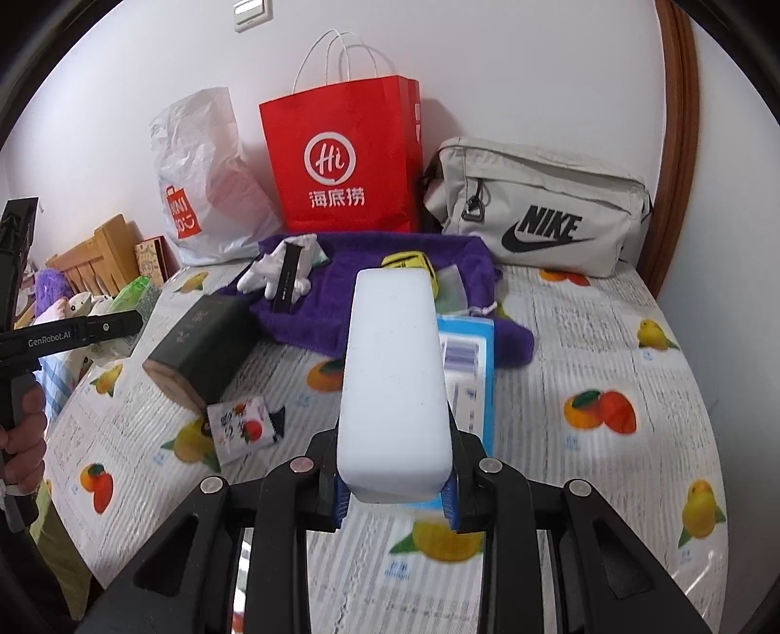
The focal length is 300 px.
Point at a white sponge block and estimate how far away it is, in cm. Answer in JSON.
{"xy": [394, 452], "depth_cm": 7.9}
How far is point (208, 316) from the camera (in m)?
0.274
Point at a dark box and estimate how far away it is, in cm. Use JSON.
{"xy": [199, 357], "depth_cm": 24.0}
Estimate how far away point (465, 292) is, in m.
0.330
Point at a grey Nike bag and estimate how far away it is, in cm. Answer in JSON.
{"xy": [540, 208], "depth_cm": 35.3}
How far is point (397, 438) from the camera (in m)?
0.082
